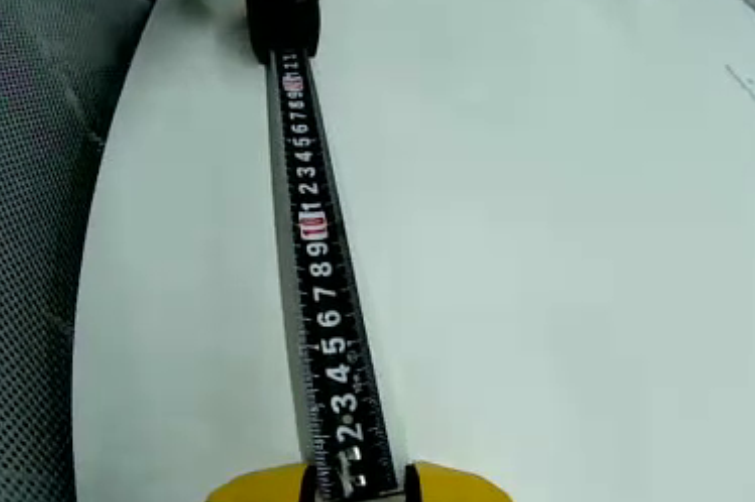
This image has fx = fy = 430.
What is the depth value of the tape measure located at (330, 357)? approximately 138 millimetres
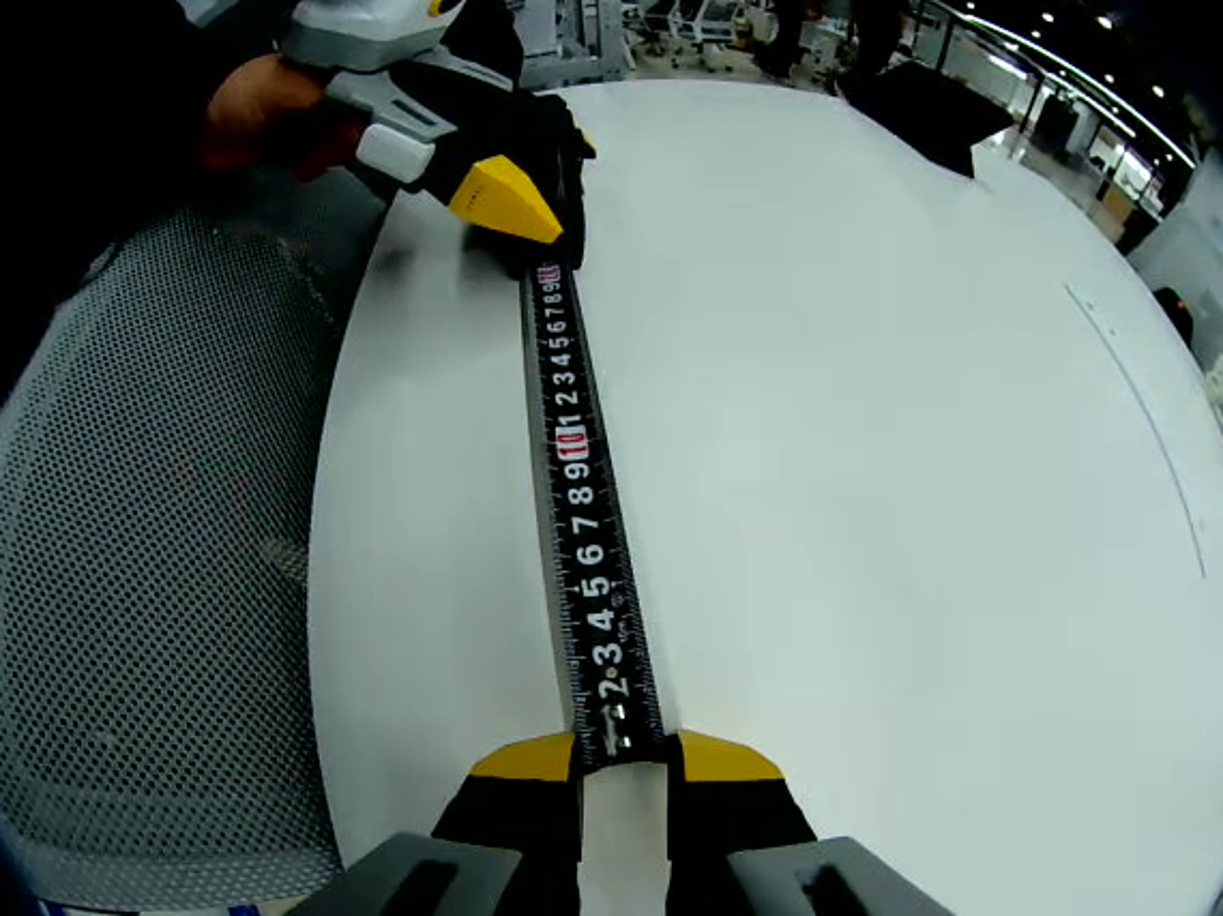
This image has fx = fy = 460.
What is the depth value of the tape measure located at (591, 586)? approximately 123 millimetres
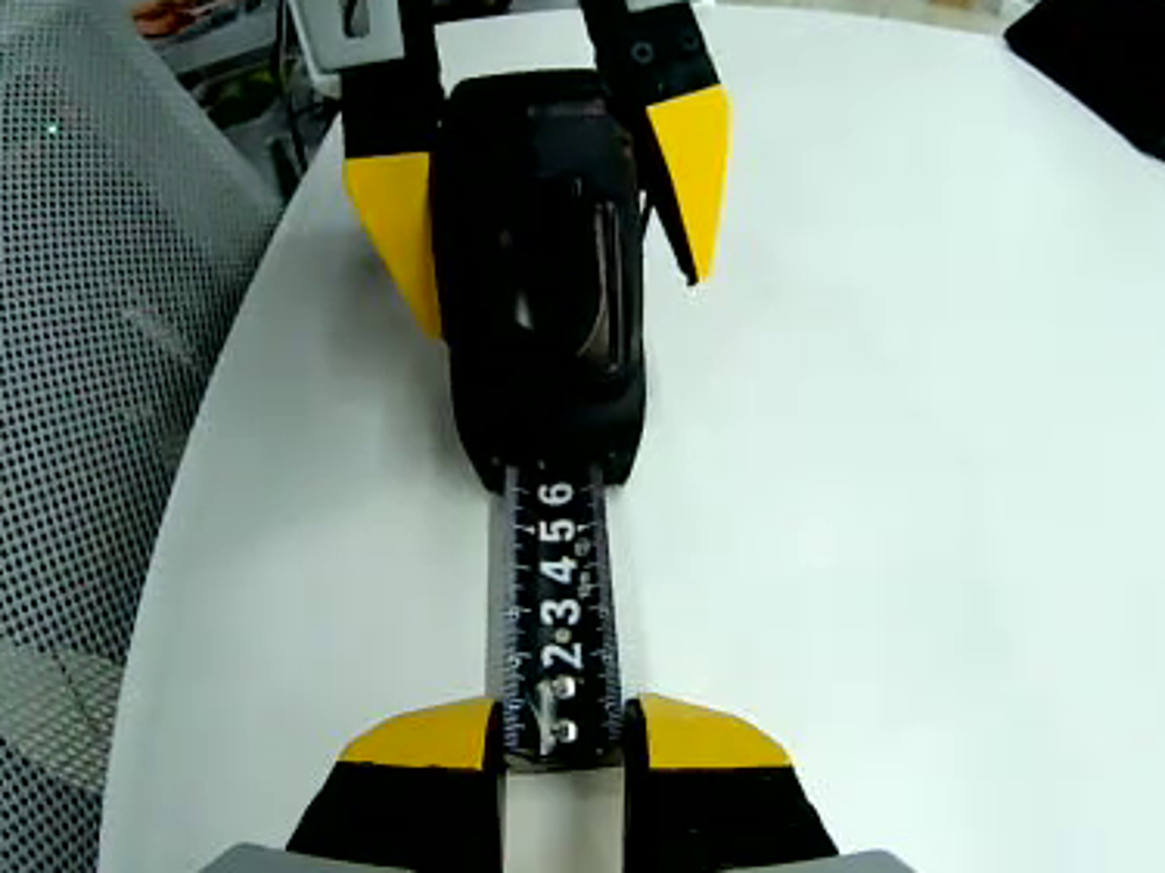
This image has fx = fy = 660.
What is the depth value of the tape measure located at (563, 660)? approximately 119 millimetres
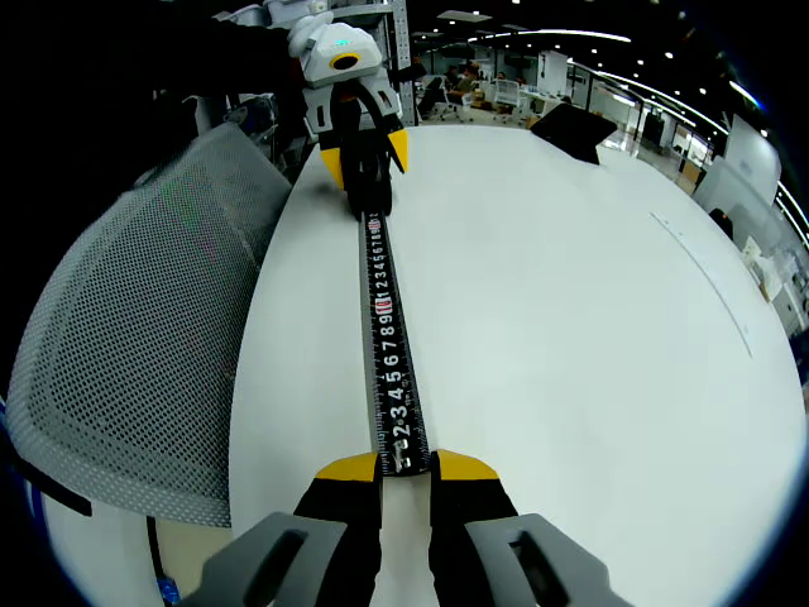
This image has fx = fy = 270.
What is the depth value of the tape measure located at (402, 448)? approximately 115 millimetres
